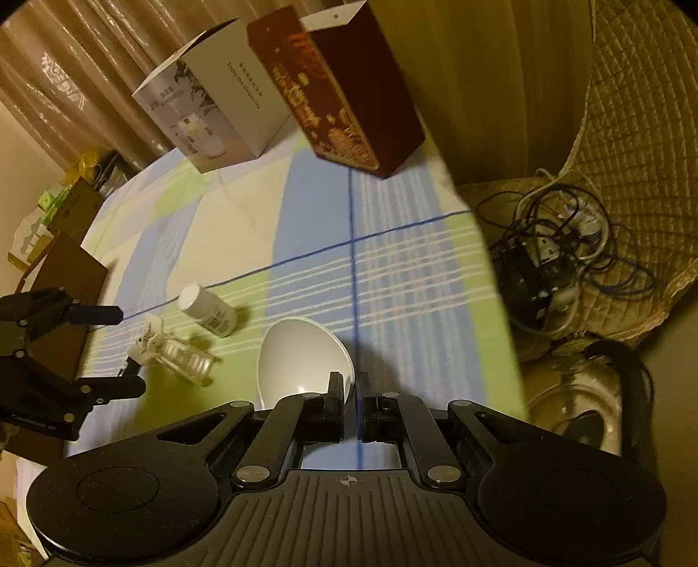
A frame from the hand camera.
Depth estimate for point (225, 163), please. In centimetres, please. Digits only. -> 40.6
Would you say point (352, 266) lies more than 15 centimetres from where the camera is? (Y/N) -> Y.
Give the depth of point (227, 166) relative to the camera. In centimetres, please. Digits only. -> 41.3
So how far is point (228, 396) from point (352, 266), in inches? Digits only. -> 5.3
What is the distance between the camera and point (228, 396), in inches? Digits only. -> 8.7
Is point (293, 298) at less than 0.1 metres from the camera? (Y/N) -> N.
